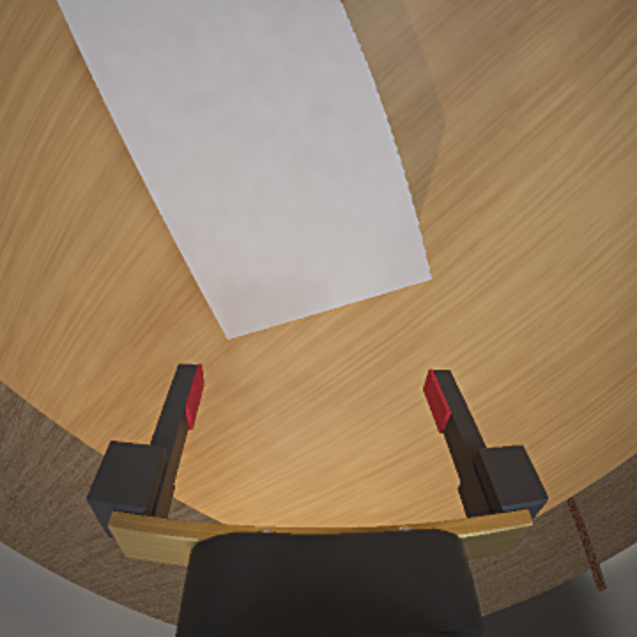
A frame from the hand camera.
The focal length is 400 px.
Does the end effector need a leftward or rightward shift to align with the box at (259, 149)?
left

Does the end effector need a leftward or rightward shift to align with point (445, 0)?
right

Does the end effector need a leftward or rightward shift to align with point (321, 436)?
right

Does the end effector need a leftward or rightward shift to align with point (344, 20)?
right

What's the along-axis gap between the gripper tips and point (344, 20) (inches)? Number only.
3.5

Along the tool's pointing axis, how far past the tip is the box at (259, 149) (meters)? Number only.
0.094

